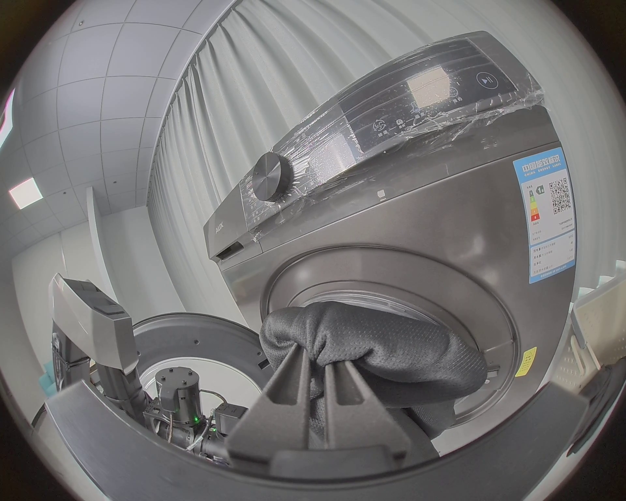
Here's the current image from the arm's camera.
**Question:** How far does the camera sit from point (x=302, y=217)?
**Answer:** 19.6 centimetres

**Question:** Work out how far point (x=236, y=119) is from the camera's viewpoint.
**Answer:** 84.0 centimetres

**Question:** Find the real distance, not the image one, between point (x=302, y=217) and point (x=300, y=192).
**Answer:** 3.0 centimetres

